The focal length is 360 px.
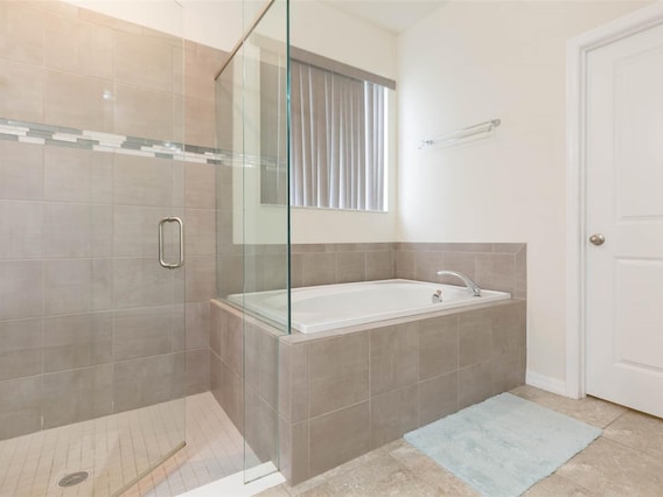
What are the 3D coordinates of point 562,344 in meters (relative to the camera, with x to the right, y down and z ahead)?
(1.31, 0.54, 2.00)

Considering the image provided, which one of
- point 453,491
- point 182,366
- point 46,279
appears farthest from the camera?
point 182,366

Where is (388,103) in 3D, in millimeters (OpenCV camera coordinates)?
(488, -1248, 3079)

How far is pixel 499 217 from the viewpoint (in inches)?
90.5

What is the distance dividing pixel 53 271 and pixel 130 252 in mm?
343

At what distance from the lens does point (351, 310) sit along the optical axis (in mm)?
2481

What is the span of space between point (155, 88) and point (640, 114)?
248cm

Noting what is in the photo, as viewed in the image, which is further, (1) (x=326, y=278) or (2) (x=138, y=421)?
(1) (x=326, y=278)

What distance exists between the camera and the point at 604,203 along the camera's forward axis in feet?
6.12

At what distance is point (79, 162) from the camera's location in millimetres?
1815

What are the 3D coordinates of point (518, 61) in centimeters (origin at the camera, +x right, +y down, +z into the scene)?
(116, -116, 219)

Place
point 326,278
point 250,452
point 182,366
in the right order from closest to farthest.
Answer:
1. point 250,452
2. point 182,366
3. point 326,278

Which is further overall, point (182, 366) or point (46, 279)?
point (182, 366)

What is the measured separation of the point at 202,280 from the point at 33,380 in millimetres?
919

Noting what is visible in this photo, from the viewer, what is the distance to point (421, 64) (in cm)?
285

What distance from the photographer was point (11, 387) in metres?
1.71

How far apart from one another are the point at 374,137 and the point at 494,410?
7.19ft

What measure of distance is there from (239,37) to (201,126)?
2.16 ft

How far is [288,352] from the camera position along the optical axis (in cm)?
130

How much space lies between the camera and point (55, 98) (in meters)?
1.76

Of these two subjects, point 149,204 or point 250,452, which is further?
point 149,204

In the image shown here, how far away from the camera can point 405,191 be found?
303 centimetres

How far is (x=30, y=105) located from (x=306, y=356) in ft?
5.70
